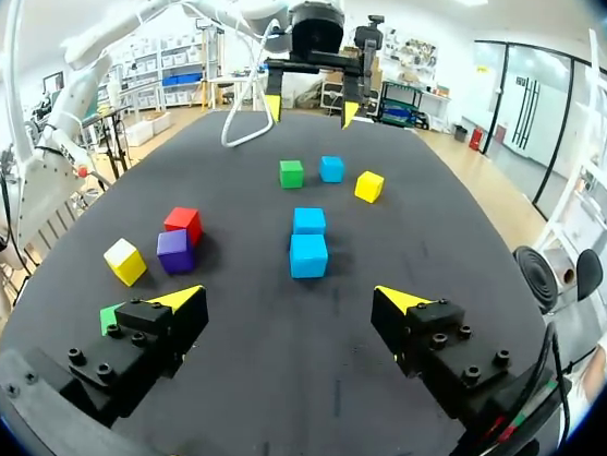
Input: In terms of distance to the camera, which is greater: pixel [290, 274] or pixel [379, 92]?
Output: Pixel [379, 92].
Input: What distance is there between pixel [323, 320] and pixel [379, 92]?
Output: 4.1 m.
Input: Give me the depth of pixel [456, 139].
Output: 3.7 m.
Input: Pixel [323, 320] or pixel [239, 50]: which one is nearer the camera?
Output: Pixel [323, 320].
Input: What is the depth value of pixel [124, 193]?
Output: 0.3 m.
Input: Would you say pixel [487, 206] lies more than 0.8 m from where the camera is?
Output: Yes.
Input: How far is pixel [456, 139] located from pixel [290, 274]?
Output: 5.0 m.
